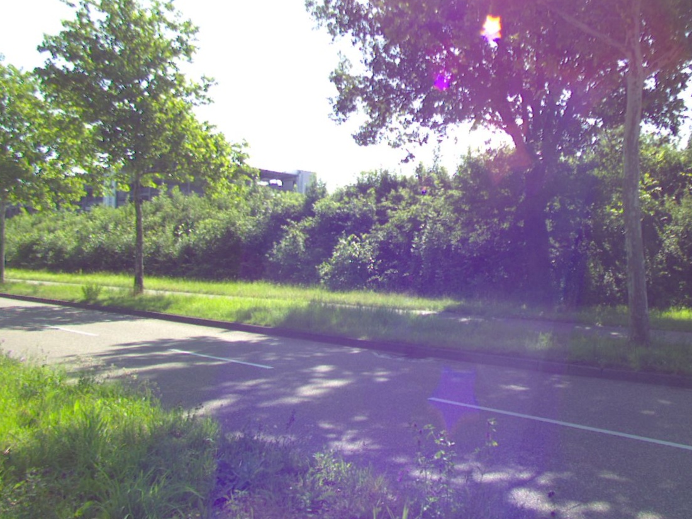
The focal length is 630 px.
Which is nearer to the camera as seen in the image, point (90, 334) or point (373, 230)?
point (90, 334)

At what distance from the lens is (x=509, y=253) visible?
22623 mm

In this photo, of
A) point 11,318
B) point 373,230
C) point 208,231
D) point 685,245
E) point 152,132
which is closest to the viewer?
point 11,318

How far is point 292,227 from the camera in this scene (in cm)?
3886

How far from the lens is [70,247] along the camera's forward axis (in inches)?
2247

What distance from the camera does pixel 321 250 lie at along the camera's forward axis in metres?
35.3

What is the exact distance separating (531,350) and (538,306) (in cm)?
1255

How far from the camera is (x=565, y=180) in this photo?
20.2 m

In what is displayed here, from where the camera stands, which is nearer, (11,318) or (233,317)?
(233,317)

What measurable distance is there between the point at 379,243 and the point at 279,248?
8250mm

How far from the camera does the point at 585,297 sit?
2139cm

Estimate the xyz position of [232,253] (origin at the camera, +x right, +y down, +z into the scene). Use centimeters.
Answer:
(-670, -39, 3841)

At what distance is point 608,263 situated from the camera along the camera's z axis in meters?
22.4

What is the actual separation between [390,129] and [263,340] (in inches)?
549

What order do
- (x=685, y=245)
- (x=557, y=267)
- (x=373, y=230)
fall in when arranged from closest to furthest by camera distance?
1. (x=685, y=245)
2. (x=557, y=267)
3. (x=373, y=230)

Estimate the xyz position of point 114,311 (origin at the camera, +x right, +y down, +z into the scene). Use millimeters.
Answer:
(-7057, 1524, 20149)

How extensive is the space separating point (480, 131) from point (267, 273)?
52.3 ft

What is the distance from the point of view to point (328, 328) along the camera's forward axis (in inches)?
548

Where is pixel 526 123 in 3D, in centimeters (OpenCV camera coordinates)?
(693, -507, 2339)

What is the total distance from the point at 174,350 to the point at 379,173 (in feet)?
92.8

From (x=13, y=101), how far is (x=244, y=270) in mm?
14101

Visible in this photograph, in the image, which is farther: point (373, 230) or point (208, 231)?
point (208, 231)

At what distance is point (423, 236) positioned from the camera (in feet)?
92.8
